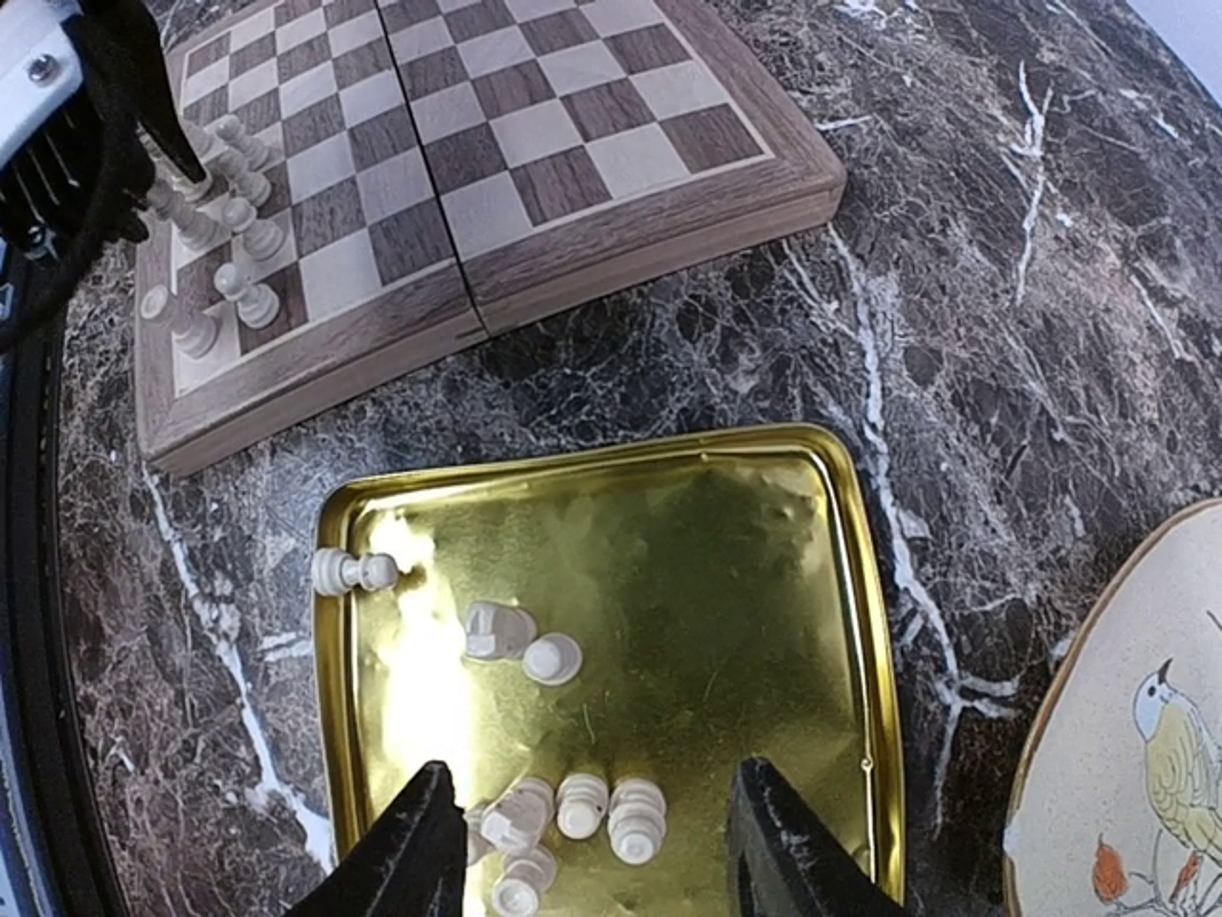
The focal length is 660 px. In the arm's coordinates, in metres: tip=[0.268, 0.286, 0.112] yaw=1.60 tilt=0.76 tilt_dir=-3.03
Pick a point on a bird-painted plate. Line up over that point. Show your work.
Bird-painted plate: at (1127, 765)
Where the gripper would land: (622, 731)
Error right in the image: about 0.175 m
Error up in the image: about -0.031 m
Image right, in the arm's axes = (cos(yaw), sin(yaw)) = (cos(1.60), sin(1.60)) = (-0.029, 1.000)
Image up, in the arm's axes = (-sin(yaw), cos(yaw)) = (-1.000, -0.029)
Move = error right * image right + error up * image up = 0.175 * (-0.029, 1.000) + (-0.031) * (-1.000, -0.029) = (0.026, 0.176) m
New position = tip + move = (0.268, 0.286) + (0.026, 0.176) = (0.294, 0.462) m
Distance to move = sqrt(0.026^2 + 0.176^2) = 0.178 m
Already lined up (within 0.02 m)? 0.178 >= 0.02, so no
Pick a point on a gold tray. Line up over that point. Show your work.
Gold tray: at (802, 574)
Where the gripper would land: (622, 731)
Error right in the image: about 0.057 m
Error up in the image: about 0.046 m
Image right, in the arm's axes = (cos(yaw), sin(yaw)) = (cos(1.60), sin(1.60)) = (-0.029, 1.000)
Image up, in the arm's axes = (-sin(yaw), cos(yaw)) = (-1.000, -0.029)
Move = error right * image right + error up * image up = 0.057 * (-0.029, 1.000) + 0.046 * (-1.000, -0.029) = (-0.048, 0.056) m
New position = tip + move = (0.268, 0.286) + (-0.048, 0.056) = (0.220, 0.342) m
Distance to move = sqrt((-0.048)^2 + 0.056^2) = 0.074 m
Already lined up (within 0.02 m)? 0.074 >= 0.02, so no
